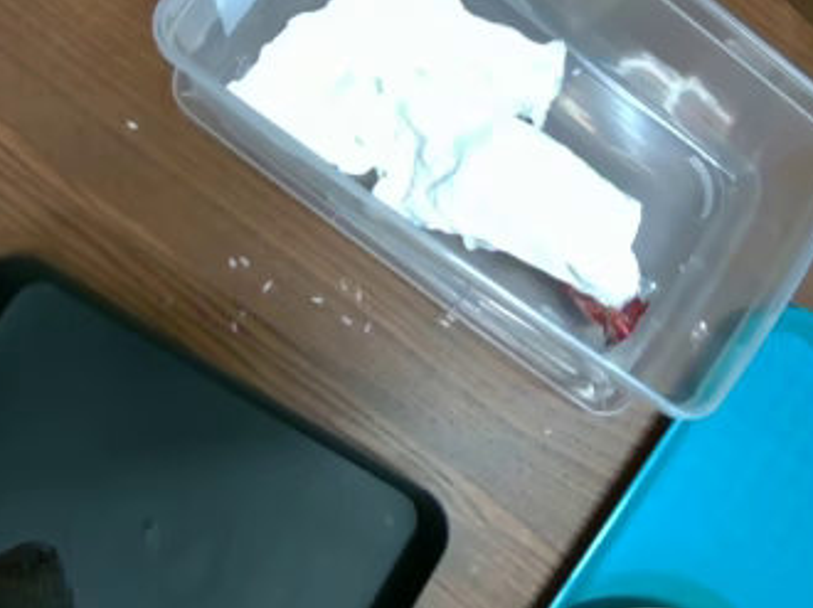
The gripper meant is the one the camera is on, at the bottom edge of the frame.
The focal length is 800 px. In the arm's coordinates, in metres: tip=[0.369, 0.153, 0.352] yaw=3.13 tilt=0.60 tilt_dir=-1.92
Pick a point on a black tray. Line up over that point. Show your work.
Black tray: pixel (55, 434)
Spot straight below the gripper: (312, 429)
Gap right in the image: about -0.132 m
Gap up in the image: about -0.003 m
Image right, in the arm's axes = (cos(yaw), sin(yaw)) = (cos(3.13), sin(3.13)) = (-1.000, 0.012)
Image up, in the arm's axes = (-sin(yaw), cos(yaw)) = (-0.012, -1.000)
Move = gap right * image right + gap up * image up = -0.132 * (-1.000, 0.012) + (-0.003) * (-0.012, -1.000) = (0.132, 0.001) m
New position = tip + move = (0.369, 0.153) + (0.132, 0.001) = (0.501, 0.154) m
Length of the move = sqrt(0.132^2 + 0.001^2) = 0.132 m
Lined up to begin with (within 0.02 m)? 0.132 >= 0.02, so no
